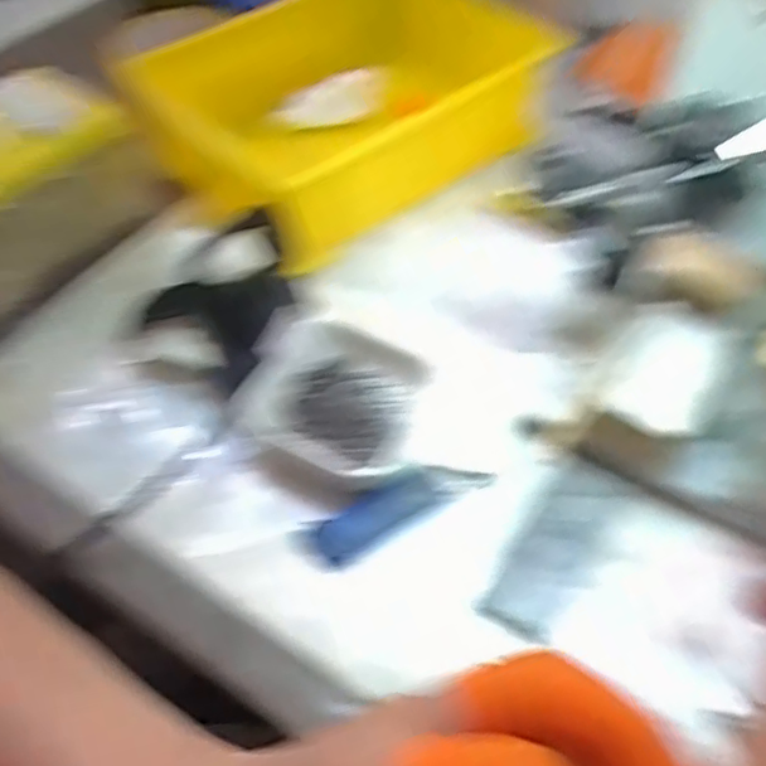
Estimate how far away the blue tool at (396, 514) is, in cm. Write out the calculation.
Edges: (326, 564), (486, 473)
Real span parallel to the image plane ≈ 9.0 cm
Apparent span = √((486 − 326)² + (564 − 473)²) = 184 px
Focal length ≈ 760 px
Distance from the camera = focal length × real span ÷ apparent span = 760 × 9.0 ÷ 184 = 37.2 cm
